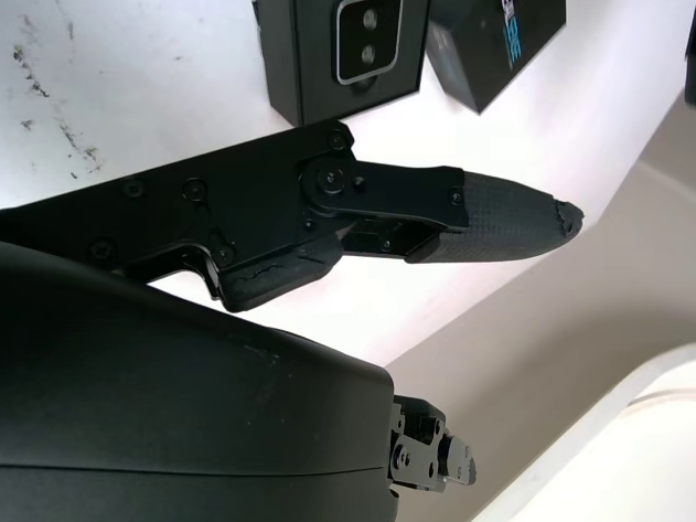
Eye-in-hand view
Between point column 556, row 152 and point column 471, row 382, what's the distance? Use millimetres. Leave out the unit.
351
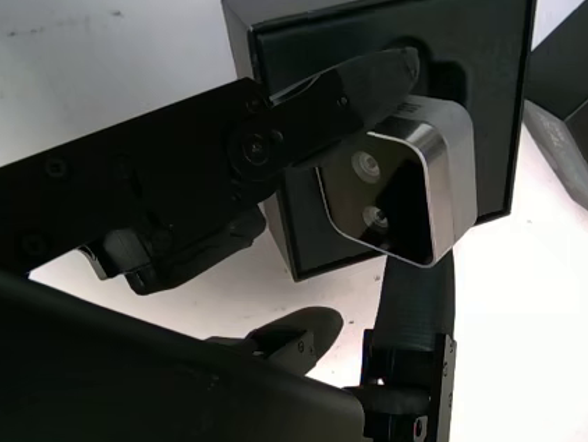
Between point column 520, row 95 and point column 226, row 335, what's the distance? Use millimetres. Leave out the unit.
157
